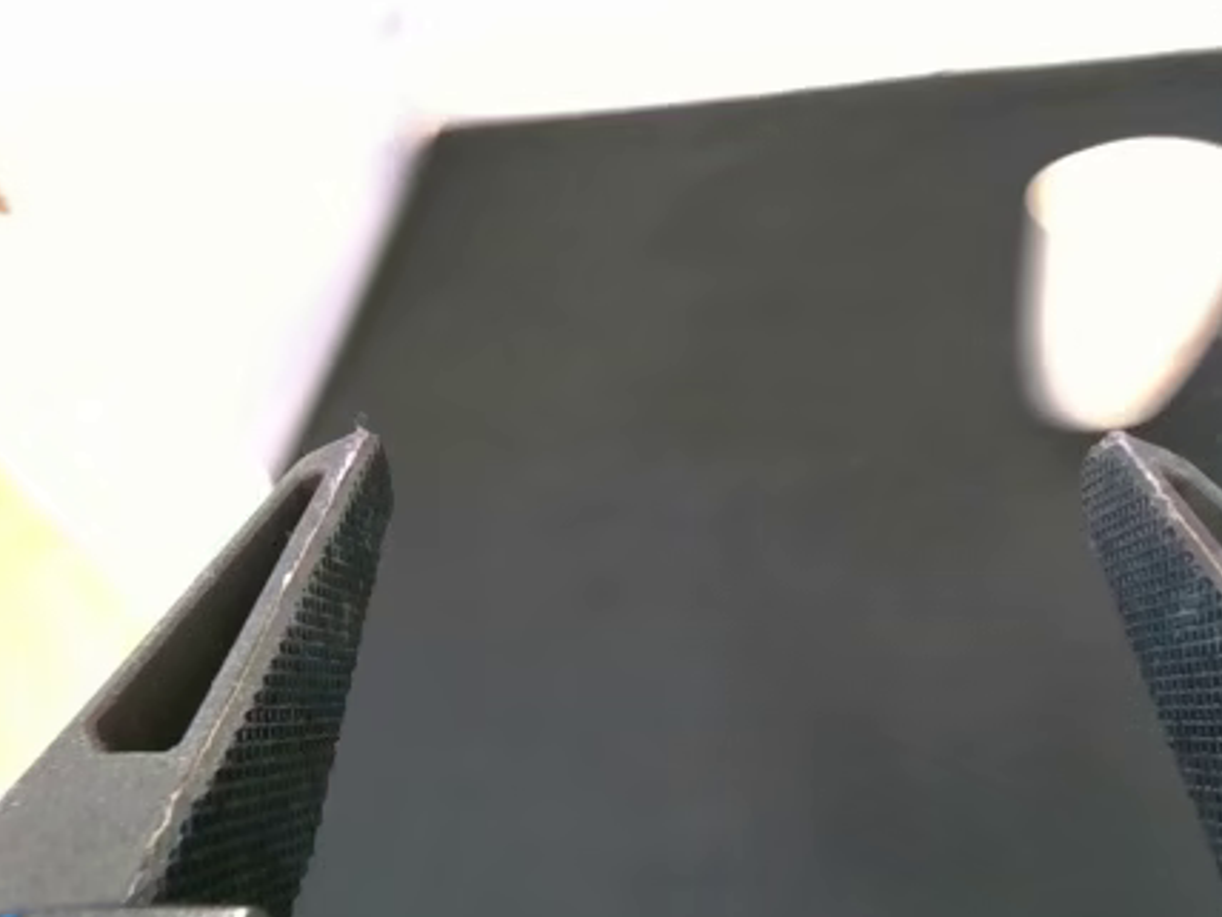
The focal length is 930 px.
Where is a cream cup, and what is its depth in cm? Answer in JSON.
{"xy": [1146, 272], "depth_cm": 33.8}
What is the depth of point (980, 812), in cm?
31.5
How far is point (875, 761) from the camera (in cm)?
33.3
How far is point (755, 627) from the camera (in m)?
0.378
